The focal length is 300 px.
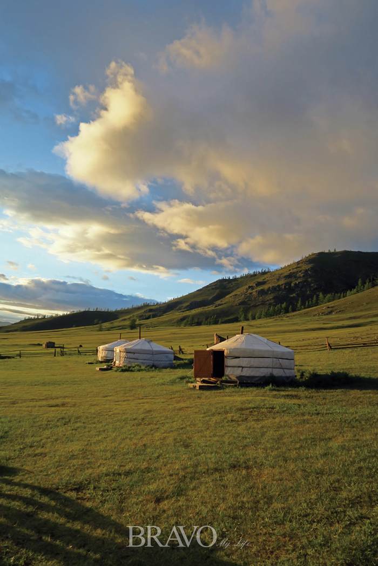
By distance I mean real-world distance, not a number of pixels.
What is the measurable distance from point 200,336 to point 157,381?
47153mm

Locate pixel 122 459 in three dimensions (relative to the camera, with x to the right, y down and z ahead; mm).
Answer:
(-1427, 3822, 6418)

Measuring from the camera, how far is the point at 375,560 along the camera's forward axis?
361 cm

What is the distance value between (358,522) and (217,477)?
232 centimetres

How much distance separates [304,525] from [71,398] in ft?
38.4

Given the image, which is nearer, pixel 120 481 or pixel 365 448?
pixel 120 481

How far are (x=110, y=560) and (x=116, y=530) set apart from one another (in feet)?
1.71

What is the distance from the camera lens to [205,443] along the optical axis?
23.9 ft

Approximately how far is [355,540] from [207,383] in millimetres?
13136

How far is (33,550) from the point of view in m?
3.76

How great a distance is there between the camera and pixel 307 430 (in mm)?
8156

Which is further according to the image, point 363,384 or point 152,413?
point 363,384

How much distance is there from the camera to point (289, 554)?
12.1 feet

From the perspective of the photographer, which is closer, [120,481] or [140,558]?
[140,558]

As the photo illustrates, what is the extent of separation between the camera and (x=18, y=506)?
183 inches

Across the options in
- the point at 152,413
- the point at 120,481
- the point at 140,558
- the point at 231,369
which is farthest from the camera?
the point at 231,369

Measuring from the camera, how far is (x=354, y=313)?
249ft

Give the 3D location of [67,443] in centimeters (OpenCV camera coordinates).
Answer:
(-307, 404, 750)

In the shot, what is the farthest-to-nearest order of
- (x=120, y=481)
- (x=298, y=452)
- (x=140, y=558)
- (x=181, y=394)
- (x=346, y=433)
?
(x=181, y=394) > (x=346, y=433) > (x=298, y=452) > (x=120, y=481) > (x=140, y=558)

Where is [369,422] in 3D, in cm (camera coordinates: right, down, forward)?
(535, 413, 881)

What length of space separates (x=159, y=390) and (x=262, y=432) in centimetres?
814

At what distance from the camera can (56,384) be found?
17.5m

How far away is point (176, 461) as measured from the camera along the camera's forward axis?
6285 mm
